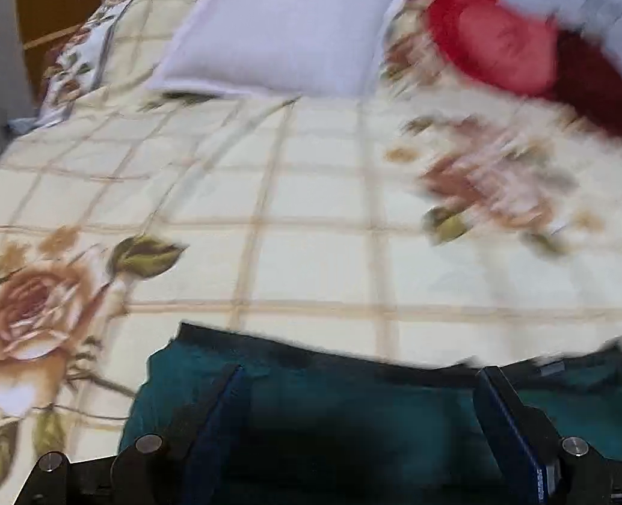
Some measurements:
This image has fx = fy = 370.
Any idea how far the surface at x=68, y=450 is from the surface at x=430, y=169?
About 46.9 centimeters
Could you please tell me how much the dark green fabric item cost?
I'm sorry, but the photo doesn't show what the dark green fabric item cost.
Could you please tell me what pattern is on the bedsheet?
Flowers and checked lines
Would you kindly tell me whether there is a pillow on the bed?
Yes, there is a pillow on the bed.
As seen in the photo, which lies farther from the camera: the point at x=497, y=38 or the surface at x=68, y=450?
The point at x=497, y=38
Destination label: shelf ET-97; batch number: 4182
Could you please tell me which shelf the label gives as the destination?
Shelf ET-97
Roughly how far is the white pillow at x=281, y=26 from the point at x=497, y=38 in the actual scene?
About 60.4 centimeters
